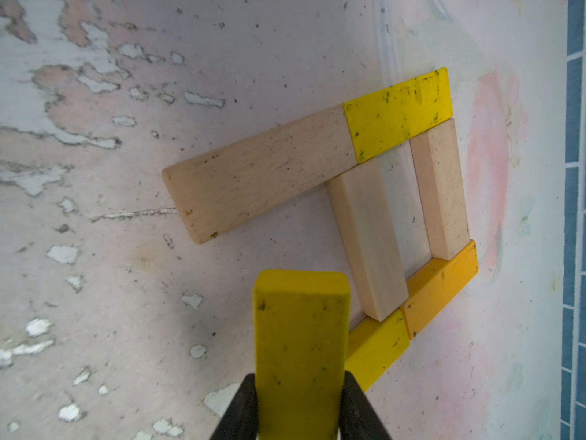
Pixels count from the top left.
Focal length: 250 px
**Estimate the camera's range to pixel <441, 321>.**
8in

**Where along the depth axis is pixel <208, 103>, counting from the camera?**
4in

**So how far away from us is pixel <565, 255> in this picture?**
14in

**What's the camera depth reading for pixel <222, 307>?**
5in

